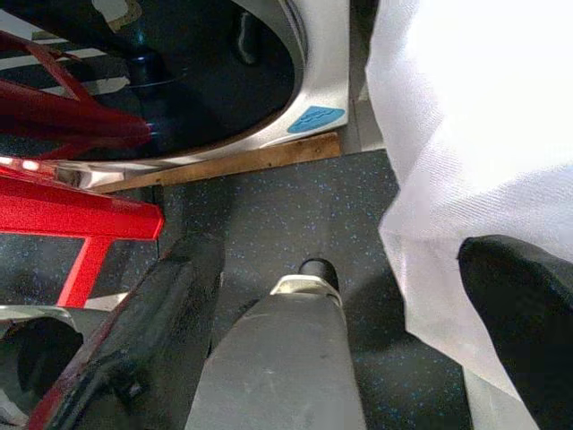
### Would the point at (11, 380) be more than 20 cm from the camera in this shot?
Yes.

### Taking 7 cm as the threshold, is the point at (461, 260) beyond it from the camera?
Yes.

### i need the depth for the point at (207, 203)
65.4 cm.

